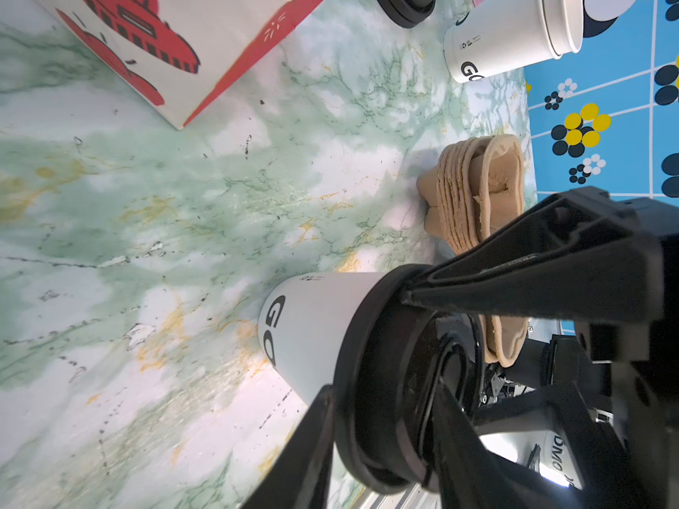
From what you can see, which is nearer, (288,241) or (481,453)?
(481,453)

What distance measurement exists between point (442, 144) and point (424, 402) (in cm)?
28.4

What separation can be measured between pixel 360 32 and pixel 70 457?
12.09 inches

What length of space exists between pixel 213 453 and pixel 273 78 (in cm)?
22.2

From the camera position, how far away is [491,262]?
4.43 inches

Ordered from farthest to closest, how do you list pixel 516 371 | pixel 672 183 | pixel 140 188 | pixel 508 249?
pixel 672 183, pixel 516 371, pixel 140 188, pixel 508 249

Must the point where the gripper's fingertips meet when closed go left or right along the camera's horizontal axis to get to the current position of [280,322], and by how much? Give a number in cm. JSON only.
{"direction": "left", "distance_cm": 4.5}

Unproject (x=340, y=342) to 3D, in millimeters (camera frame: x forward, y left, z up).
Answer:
(119, -1, -33)

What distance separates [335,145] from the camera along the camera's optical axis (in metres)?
0.227

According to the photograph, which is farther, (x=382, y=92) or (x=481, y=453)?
(x=382, y=92)

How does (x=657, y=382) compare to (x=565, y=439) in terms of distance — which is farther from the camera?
(x=565, y=439)

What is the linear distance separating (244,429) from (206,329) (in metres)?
0.067

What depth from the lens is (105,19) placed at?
0.356ft

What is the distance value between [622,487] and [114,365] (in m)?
0.219

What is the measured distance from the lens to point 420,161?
292 millimetres

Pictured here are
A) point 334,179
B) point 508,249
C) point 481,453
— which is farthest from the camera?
point 334,179

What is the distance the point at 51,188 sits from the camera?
142 millimetres

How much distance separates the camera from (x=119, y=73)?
14.3cm

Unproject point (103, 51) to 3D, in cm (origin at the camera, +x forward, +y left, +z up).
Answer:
(13.2, 9.8, 8.0)

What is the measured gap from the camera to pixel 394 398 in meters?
0.098

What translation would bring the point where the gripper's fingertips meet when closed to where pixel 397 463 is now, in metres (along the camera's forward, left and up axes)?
(0.008, -0.007, -0.025)

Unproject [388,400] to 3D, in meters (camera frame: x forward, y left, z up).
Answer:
(0.099, -0.018, -0.046)

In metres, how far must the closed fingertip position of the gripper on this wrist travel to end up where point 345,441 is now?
0.022

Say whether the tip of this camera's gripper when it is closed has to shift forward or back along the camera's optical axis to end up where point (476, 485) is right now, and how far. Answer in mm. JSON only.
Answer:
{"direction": "back", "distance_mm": 39}

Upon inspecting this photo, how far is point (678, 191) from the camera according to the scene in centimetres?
39.9

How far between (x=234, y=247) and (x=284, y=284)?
0.123 ft

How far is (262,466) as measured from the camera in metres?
0.206
